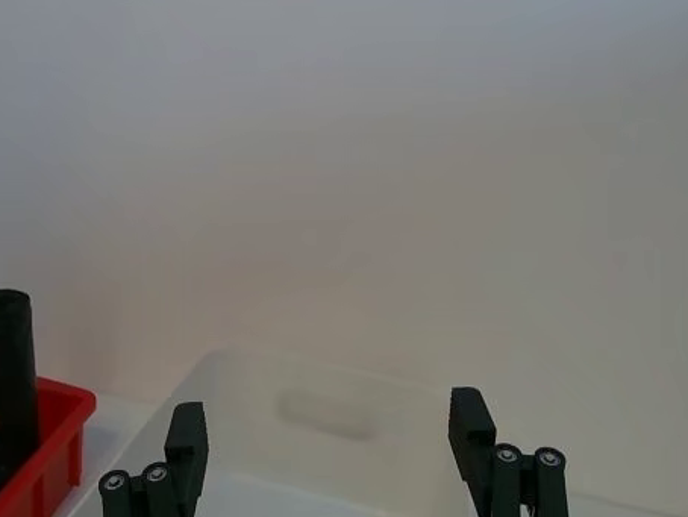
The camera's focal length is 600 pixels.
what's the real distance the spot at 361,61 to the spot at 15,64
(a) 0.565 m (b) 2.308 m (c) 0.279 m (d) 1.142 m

c

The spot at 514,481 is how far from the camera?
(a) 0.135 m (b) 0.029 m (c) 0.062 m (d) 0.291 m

a

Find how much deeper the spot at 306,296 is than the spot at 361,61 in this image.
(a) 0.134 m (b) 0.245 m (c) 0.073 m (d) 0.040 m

c

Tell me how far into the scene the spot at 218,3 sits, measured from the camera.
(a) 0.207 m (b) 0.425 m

b

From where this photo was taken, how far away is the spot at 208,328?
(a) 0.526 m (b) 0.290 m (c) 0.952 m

a

